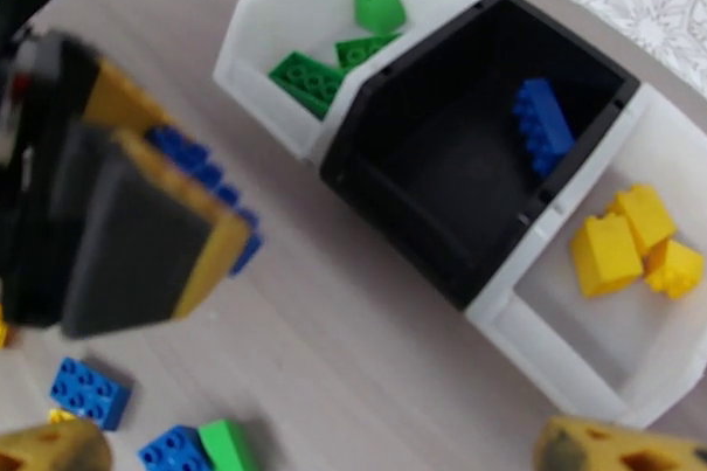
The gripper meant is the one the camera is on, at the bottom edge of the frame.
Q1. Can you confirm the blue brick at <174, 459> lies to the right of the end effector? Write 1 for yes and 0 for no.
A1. 0

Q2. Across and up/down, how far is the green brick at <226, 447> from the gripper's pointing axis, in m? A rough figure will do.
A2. 0.06 metres to the left / 0.13 metres down

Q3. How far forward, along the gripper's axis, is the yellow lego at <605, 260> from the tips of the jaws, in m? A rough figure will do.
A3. 0.15 metres

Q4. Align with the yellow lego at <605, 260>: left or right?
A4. right

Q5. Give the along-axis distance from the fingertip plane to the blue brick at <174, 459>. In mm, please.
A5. 81 millimetres

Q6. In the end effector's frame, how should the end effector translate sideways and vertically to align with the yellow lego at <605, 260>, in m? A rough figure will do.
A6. 0.16 metres to the right / 0.05 metres down

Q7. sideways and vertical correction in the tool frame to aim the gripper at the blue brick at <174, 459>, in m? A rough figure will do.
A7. 0.08 metres to the left / 0.13 metres down

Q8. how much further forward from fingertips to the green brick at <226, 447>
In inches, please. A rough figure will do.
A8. 4 inches

